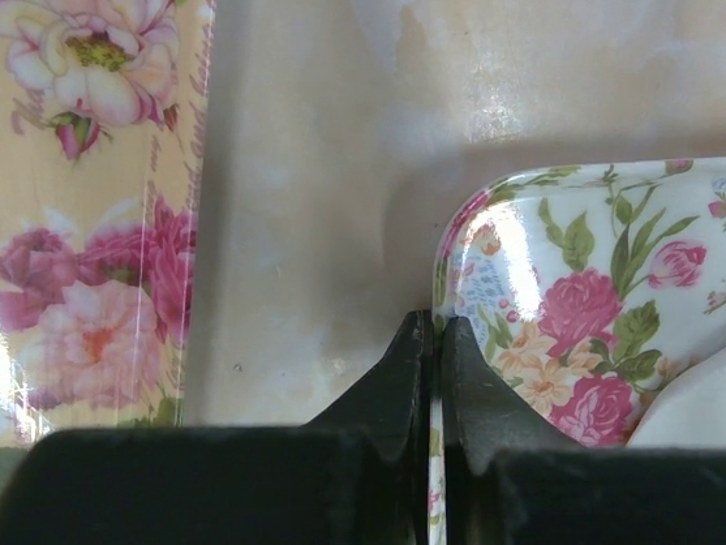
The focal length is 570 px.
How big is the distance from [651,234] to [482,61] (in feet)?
0.230

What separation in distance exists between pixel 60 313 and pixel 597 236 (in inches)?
5.19

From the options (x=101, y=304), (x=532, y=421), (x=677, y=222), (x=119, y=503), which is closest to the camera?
(x=119, y=503)

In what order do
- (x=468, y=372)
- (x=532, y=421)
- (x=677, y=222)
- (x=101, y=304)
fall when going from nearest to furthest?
(x=532, y=421) → (x=468, y=372) → (x=101, y=304) → (x=677, y=222)

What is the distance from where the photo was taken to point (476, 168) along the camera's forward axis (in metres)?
0.138

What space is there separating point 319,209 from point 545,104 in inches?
2.41

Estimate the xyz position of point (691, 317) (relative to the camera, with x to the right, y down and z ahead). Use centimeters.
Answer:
(10.3, 1.4, 16.6)

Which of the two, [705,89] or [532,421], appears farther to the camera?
[705,89]

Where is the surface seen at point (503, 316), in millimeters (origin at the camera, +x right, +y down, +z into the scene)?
(39, 12, 153)

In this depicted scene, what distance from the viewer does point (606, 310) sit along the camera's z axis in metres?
0.159

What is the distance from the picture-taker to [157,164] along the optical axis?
121mm

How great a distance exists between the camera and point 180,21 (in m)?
0.106

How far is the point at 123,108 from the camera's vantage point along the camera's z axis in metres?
0.117

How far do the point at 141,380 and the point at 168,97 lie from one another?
0.215 ft

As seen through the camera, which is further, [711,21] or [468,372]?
[711,21]

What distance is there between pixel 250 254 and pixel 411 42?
0.200ft

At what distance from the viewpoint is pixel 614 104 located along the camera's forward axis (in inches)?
5.42

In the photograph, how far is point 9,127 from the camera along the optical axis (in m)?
0.115

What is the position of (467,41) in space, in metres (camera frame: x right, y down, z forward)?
(0.024, -0.053, 0.126)

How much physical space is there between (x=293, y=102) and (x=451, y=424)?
7.9 cm

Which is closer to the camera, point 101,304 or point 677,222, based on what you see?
point 101,304

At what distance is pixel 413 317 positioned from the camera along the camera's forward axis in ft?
0.450

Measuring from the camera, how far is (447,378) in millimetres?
99
